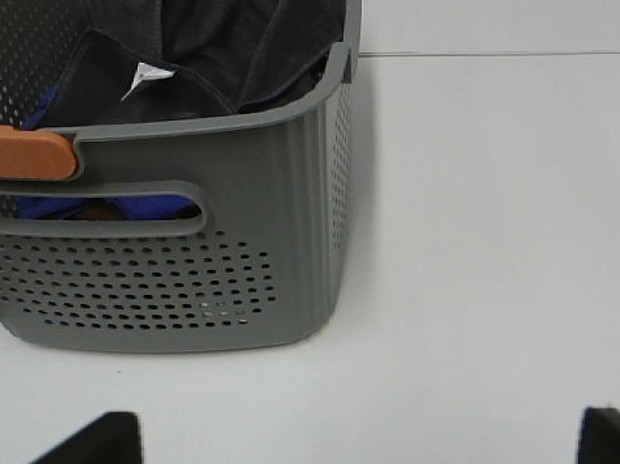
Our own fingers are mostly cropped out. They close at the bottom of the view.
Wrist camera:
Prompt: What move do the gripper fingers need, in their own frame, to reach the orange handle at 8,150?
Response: 153 millimeters to the left, 26 millimeters up and 194 millimeters forward to reach the orange handle at 8,150.

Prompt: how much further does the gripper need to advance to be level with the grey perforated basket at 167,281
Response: About 253 millimeters.

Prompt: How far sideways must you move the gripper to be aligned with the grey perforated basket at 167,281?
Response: 108 millimeters to the left, roughly.

